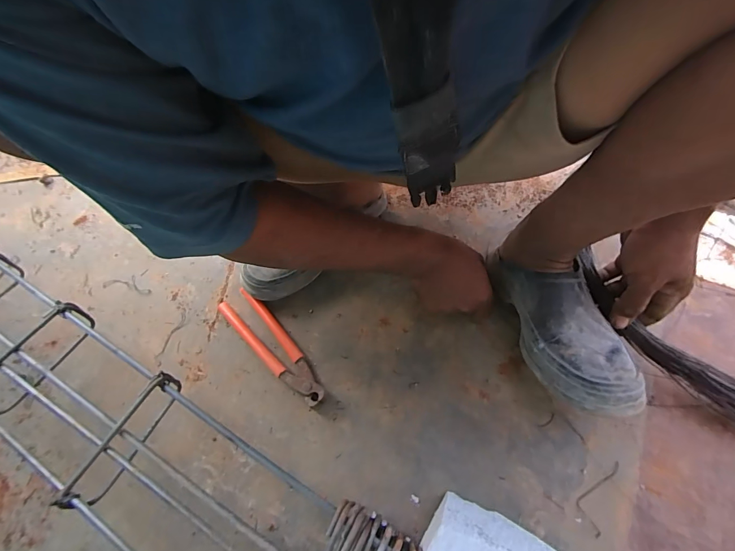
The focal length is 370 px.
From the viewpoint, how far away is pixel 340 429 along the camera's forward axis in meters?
0.473

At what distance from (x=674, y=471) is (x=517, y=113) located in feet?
1.412

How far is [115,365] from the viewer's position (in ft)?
1.841

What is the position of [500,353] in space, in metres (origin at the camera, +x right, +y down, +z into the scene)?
(0.180, 0.106, 0.497)

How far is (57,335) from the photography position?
1.943 ft

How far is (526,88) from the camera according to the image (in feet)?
0.870

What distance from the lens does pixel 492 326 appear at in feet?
1.684

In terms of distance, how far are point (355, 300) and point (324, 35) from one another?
413 mm

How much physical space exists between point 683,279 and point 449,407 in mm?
294

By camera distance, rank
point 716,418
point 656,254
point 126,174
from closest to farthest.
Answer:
point 126,174
point 656,254
point 716,418

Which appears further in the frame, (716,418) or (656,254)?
(716,418)

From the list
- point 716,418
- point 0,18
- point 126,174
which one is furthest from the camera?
point 716,418

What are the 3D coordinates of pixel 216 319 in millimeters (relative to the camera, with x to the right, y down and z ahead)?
(-235, 69, 571)

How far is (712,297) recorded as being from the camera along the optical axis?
49.9 cm

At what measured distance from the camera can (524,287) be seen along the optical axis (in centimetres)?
43.5

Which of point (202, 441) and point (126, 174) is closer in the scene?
point (126, 174)

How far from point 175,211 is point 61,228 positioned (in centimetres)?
61.6

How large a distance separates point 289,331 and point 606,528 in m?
0.445

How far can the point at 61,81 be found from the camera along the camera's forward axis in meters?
0.193

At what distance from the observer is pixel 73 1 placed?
16.7 centimetres

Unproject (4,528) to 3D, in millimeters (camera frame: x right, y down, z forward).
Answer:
(-460, 321, 464)

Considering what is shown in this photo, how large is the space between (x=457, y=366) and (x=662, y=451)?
0.241 meters

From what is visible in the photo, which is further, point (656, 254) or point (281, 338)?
point (281, 338)
